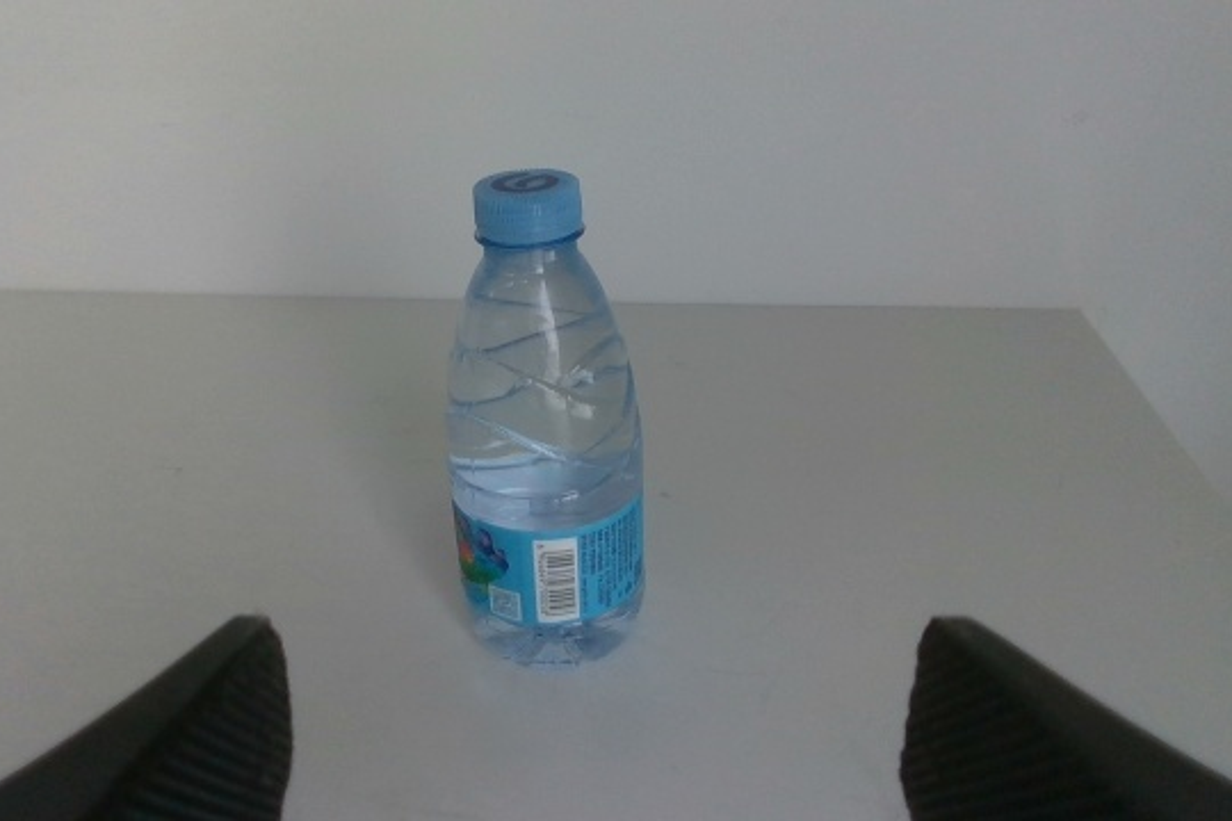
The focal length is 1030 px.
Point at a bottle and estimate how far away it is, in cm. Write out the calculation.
Pixel: (544, 443)
Endpoints: (532, 169), (554, 664)
Span in pixels = √((554 − 532)² + (664 − 169)²) = 495 px
Physical span ≈ 16.5 cm
Depth = focal length × physical span / span in pixels = 1030 × 16.5 / 495 = 34.3 cm
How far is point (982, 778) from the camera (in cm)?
10.0
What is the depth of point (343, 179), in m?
0.626
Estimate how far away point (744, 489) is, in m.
0.458
